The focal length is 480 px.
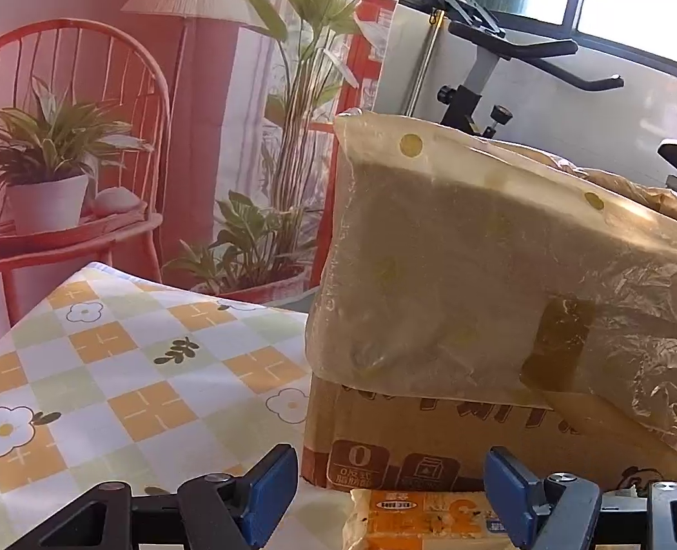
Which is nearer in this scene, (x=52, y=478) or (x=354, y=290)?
(x=354, y=290)

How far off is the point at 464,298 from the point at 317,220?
90.0 centimetres

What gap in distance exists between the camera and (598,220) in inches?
7.69

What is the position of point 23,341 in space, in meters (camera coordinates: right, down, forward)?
(-0.302, 0.051, 0.386)

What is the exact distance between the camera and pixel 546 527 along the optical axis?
0.070 metres

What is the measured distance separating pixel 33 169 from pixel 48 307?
0.307 meters

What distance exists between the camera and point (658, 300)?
0.206 metres

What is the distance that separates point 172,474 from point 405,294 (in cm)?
19.9

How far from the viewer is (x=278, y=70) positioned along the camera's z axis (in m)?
0.861

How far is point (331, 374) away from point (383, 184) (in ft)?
0.345

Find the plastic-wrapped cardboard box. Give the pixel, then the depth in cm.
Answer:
(514,318), 22.5 cm

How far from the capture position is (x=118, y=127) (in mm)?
693

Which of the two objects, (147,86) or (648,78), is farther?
(648,78)

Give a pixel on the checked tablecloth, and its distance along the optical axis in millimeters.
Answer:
[95, 357], 386 millimeters

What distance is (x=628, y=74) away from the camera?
1.057m

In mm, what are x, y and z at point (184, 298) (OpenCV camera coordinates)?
(-168, 23, 509)

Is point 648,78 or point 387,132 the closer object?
point 387,132

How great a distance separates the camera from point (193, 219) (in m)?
0.878

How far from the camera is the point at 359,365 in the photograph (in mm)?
247
